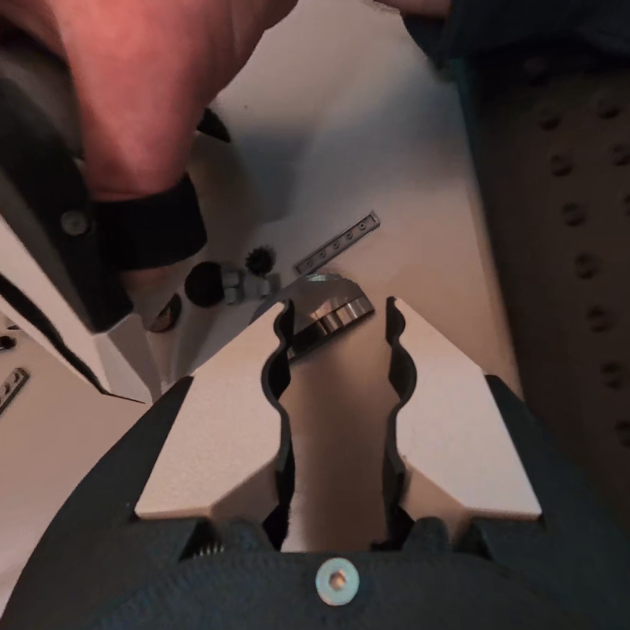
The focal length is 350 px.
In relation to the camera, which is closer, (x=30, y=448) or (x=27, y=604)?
(x=27, y=604)

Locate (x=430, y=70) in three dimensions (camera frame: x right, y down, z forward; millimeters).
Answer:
(60, -124, 184)

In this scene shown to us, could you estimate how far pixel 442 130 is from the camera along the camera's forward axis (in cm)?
17.7

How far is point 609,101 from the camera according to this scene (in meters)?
0.141

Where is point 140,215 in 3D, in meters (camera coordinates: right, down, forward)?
(-0.050, -0.028, 0.107)

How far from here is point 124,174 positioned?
0.100 metres

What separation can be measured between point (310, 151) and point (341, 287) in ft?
0.253

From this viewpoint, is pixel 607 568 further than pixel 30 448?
No

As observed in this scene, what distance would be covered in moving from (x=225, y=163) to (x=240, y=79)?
0.161 feet

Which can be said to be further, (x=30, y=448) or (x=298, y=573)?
(x=30, y=448)

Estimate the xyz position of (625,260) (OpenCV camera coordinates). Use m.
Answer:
(0.122, -0.021, 0.129)

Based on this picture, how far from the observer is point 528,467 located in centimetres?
6.4

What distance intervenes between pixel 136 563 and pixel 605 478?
0.497 feet

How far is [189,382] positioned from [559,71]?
190mm

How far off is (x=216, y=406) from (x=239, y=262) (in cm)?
11.5

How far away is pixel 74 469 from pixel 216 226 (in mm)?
146

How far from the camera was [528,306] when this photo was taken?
0.463 ft

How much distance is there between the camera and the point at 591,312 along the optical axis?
0.421ft

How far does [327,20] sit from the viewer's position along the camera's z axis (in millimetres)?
201

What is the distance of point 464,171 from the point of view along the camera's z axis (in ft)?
0.560

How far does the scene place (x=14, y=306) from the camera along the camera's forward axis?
0.128 m
